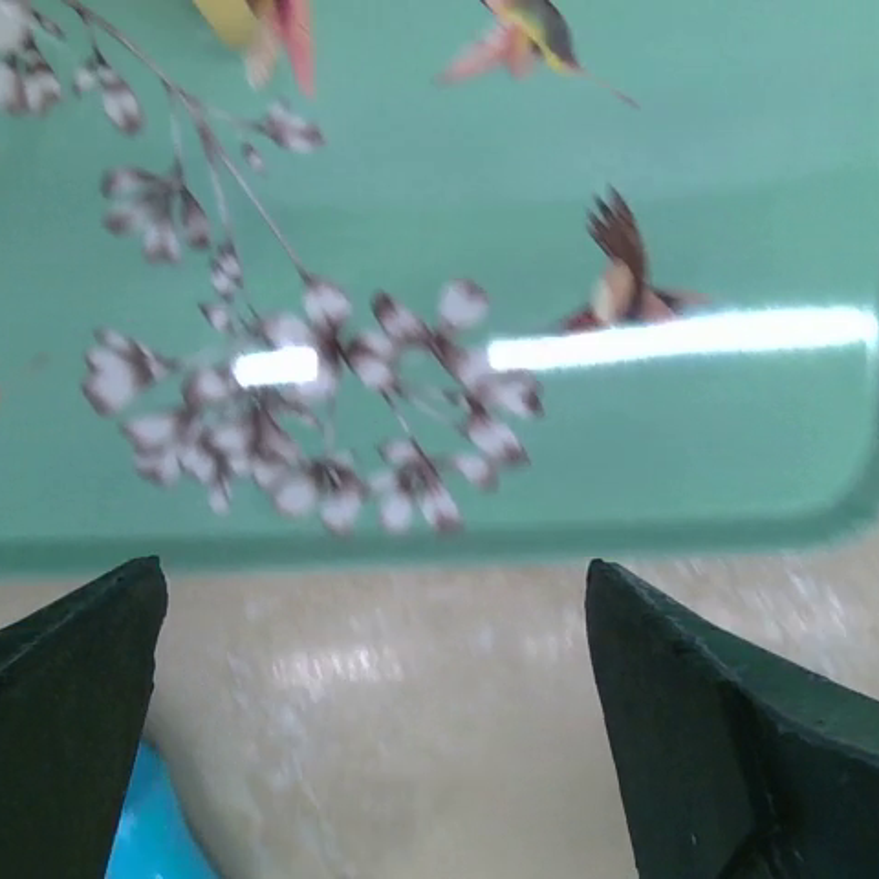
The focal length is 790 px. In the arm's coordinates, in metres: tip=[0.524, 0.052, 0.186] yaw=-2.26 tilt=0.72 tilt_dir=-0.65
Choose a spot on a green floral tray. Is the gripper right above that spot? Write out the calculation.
Green floral tray: pixel (477, 303)
Going straight down, the gripper lands at: (407, 454)
Offset right in the picture ≈ 0.027 m
Offset up in the picture ≈ 0.060 m
Picture right, in the arm's axes = (cos(yaw), sin(yaw)) = (cos(-2.26), sin(-2.26)) = (-0.636, -0.772)
Picture up, in the arm's axes = (-sin(yaw), cos(yaw)) = (0.772, -0.636)
Move = offset right × picture right + offset up × picture up = 0.027 × (-0.636, -0.772) + 0.060 × (0.772, -0.636) = (0.029, -0.059) m
New position = tip + move = (0.524, 0.052) + (0.029, -0.059) = (0.553, -0.007) m
Length of the move = √(0.029² + (-0.059)²) = 0.066 m
Lined up (within 0.02 m)? 0.066 ≥ 0.02, so no
